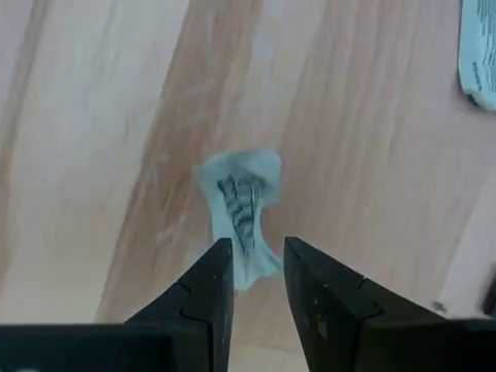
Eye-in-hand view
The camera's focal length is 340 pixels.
1. Which way should you move, and how far in each direction, so you point directly at the small white sachet at (239, 176)? Reply in plain English.
Move 0.5 cm left and 1.5 cm up.
